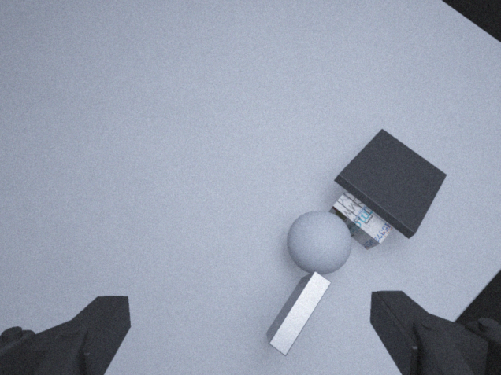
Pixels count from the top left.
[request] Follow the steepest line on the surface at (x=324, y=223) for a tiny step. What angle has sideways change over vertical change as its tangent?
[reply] 65 deg
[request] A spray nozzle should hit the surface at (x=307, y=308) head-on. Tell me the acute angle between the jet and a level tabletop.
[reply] 90 deg
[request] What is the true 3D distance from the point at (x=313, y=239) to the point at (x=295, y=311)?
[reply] 76 millimeters
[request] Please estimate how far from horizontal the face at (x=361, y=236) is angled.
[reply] 90 deg
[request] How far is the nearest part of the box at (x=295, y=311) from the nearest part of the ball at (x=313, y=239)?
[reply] 5 millimeters
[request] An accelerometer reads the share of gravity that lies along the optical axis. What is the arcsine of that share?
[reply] 72 deg
